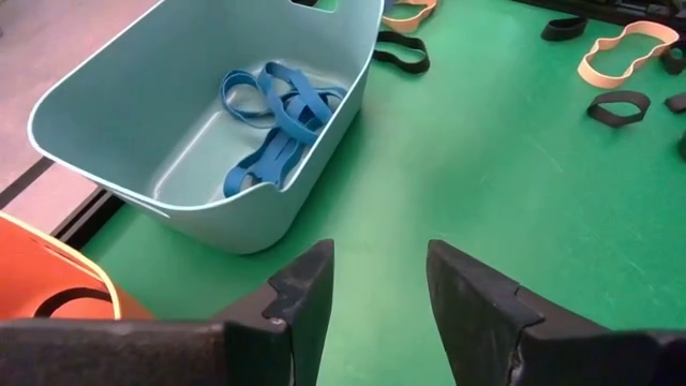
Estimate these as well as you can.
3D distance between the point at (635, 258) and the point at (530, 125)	0.160 metres
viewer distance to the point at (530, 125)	0.374 metres
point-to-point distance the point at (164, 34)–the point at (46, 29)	2.416 metres
